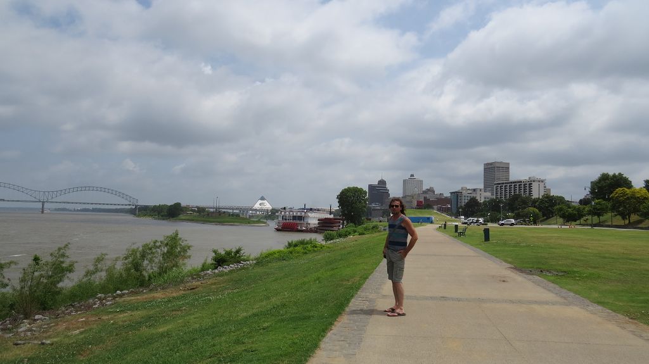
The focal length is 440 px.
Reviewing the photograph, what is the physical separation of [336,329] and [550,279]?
7830 mm

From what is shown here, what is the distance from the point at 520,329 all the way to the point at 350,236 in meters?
54.2

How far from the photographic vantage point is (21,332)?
13.3m

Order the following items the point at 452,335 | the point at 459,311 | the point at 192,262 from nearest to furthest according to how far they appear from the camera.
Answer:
the point at 452,335
the point at 459,311
the point at 192,262

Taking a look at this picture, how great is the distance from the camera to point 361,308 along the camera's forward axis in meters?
7.84

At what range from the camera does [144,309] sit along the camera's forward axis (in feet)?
47.2

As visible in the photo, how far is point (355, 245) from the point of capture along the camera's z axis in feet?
105

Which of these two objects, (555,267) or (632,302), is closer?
(632,302)

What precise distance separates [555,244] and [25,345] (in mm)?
22540

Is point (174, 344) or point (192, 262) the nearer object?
point (174, 344)

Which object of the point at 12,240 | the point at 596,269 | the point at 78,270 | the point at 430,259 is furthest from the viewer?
the point at 12,240

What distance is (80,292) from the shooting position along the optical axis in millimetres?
19156

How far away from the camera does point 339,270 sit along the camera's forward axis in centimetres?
1460

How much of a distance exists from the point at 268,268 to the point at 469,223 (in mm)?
57168

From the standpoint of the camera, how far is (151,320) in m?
12.1

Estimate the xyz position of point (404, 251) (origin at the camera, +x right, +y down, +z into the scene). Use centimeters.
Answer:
(135, 116, 739)

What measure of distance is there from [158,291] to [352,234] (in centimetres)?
4774

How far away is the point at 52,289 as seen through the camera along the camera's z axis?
17.8 m

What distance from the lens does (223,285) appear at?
17812mm

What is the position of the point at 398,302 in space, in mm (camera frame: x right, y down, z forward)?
(1241, 2024, 7402)

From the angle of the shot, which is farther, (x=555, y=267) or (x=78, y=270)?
(x=78, y=270)

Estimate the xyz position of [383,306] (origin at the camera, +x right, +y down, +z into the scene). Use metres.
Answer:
(1.09, 2.28, 8.07)

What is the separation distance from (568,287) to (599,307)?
223 cm
